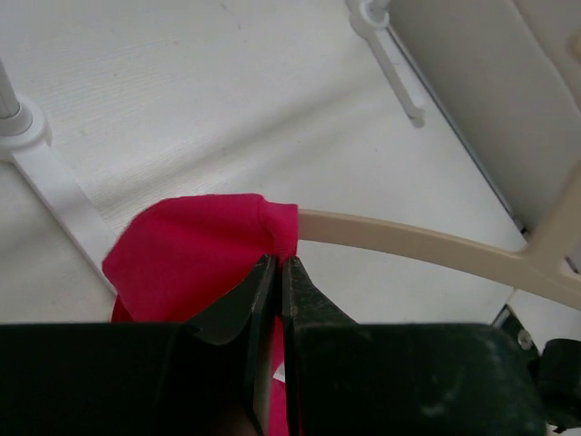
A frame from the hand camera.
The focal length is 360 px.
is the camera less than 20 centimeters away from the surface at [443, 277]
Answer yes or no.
No.
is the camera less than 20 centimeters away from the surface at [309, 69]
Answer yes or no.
No.
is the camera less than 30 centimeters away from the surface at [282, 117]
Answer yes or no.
No.
